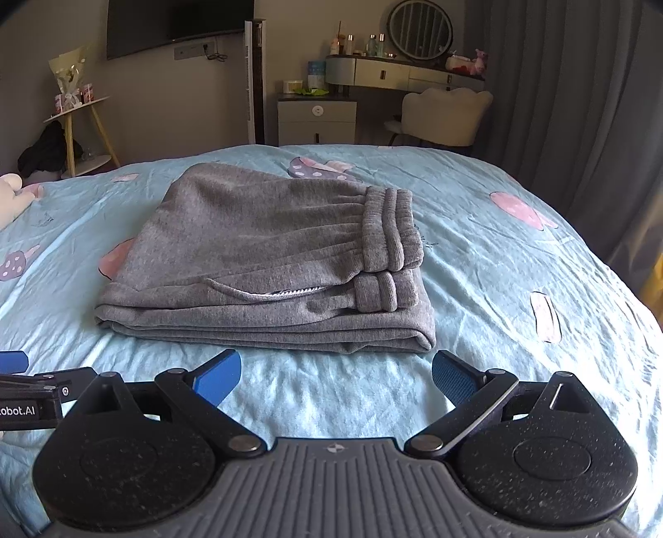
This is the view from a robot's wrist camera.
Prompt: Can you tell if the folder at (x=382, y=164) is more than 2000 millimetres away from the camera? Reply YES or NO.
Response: not in this picture

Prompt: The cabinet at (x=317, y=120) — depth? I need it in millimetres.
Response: 1368

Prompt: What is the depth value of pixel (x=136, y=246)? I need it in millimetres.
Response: 276

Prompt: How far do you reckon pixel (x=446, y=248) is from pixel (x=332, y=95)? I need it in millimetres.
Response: 1379

